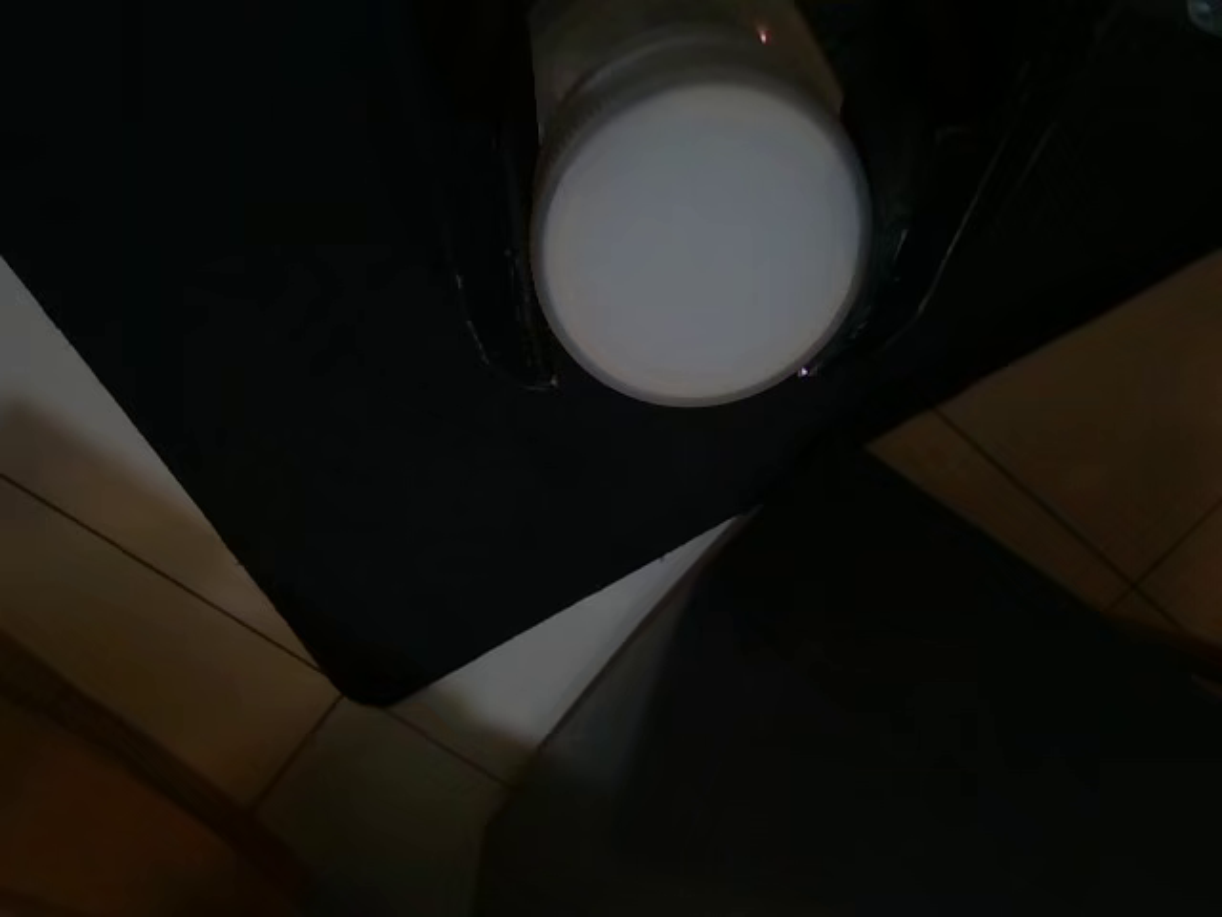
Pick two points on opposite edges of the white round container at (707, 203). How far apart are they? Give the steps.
Real size: about 3.1 cm
Edges: (533, 203), (869, 203)
Apparent size = 869 - 533 = 336 px
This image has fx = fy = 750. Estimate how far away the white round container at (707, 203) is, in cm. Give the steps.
Distance from the camera = focal length * real size / apparent size = 750 * 3.1 / 336 = 6.9 cm
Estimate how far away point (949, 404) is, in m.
0.741
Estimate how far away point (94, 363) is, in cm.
65.6
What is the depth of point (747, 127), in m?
0.067
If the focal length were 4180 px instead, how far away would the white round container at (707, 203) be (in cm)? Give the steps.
Distance from the camera = focal length * real size / apparent size = 4180 * 3.1 / 336 = 38.6 cm
